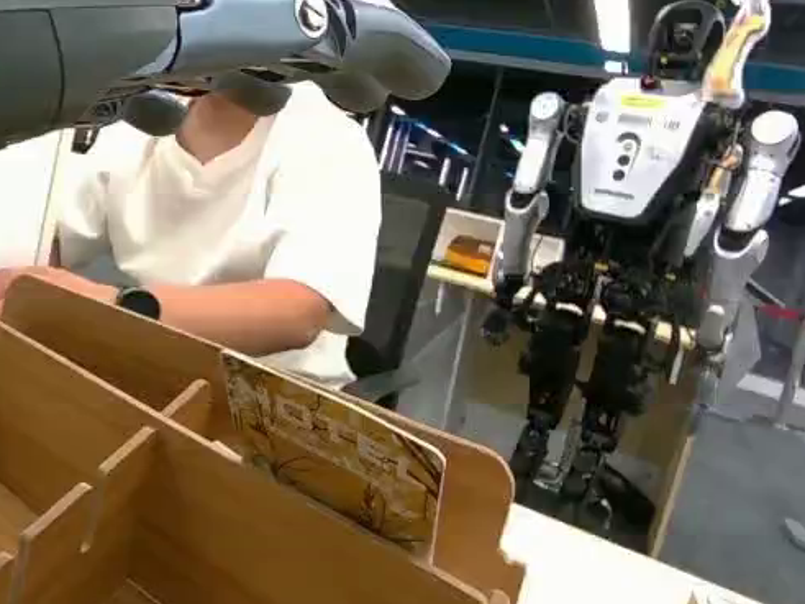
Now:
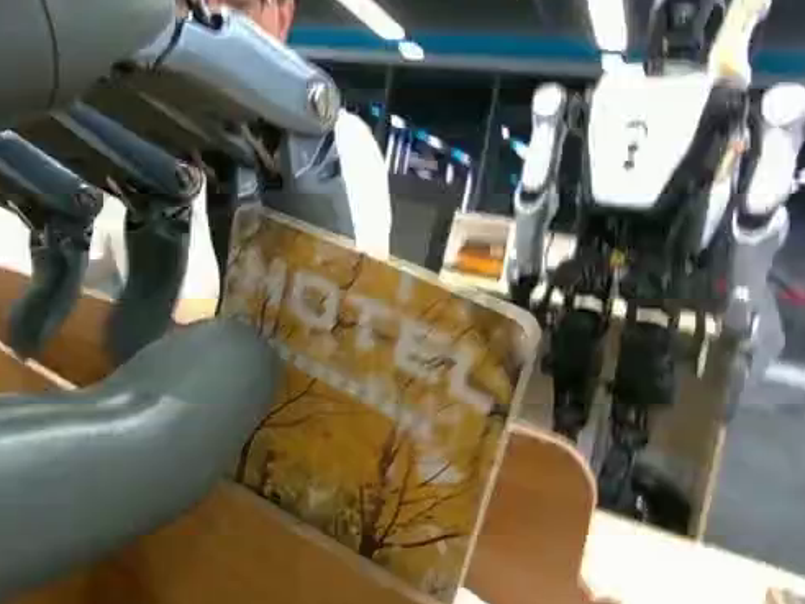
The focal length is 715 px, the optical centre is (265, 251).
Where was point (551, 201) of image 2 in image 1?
[541, 205]
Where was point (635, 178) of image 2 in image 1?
[624, 189]
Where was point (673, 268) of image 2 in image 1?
[654, 277]
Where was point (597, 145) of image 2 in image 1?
[589, 154]
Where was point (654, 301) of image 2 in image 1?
[631, 311]
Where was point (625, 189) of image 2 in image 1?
[613, 200]
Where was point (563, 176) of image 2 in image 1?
[554, 181]
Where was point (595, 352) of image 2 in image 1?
[573, 355]
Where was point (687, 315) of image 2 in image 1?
[663, 326]
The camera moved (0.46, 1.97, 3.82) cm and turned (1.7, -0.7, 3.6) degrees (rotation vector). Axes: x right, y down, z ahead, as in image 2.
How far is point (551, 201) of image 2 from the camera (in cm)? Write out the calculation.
Match in image 1: (541, 205)
Lens distortion: small
Without the rotation = (541, 205) rotated by (-1.7, 0.7, -3.6) degrees = (548, 209)
Shift in y = 209 - 201 = 8 px, too small to triangulate
Depth ≈ 201.0 cm
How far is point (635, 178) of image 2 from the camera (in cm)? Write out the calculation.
Match in image 1: (624, 189)
Lens distortion: small
Without the rotation = (624, 189) rotated by (-1.7, 0.7, -3.6) degrees = (630, 187)
Shift in y = 187 - 178 = 9 px, too small to triangulate
Depth ≈ 175.9 cm
